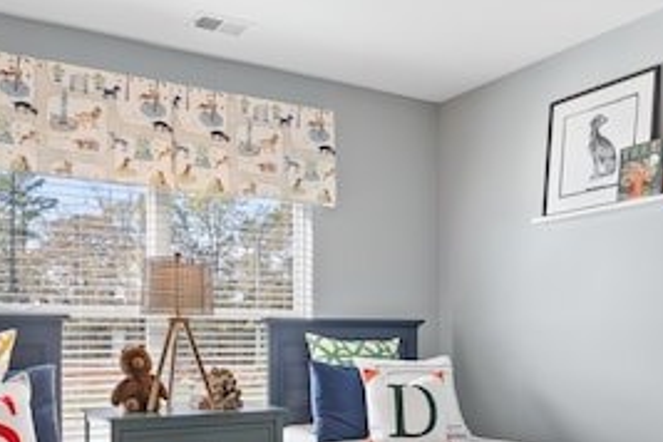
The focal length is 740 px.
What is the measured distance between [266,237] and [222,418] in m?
1.18

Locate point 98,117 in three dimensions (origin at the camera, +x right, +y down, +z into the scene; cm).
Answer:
(-109, -46, 352)

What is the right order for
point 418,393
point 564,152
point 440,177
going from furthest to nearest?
point 440,177 → point 564,152 → point 418,393

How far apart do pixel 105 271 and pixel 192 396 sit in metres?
0.74

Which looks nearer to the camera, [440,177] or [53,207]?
[53,207]

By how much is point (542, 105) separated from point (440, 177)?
83 centimetres

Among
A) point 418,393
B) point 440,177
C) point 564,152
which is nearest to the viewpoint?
point 418,393

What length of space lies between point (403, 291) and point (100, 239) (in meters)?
1.81

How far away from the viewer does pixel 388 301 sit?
4.35 meters

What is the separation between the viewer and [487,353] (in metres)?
4.16

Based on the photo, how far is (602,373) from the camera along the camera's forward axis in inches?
138

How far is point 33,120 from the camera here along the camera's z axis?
11.0 feet

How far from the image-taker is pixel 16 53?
342cm

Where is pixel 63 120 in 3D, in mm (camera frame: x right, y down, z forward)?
(-1227, -437, 3432)

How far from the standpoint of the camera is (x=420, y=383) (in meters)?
3.31

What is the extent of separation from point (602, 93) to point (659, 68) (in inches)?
11.3

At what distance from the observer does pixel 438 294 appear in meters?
4.55

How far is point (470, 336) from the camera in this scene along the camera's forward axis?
4.29 metres

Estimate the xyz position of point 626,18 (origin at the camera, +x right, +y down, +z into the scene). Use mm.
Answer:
(1327, -878, 3583)

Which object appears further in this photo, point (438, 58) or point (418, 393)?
point (438, 58)

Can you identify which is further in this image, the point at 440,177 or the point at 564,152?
the point at 440,177

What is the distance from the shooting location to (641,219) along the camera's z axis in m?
3.45

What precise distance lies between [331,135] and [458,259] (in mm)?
1051
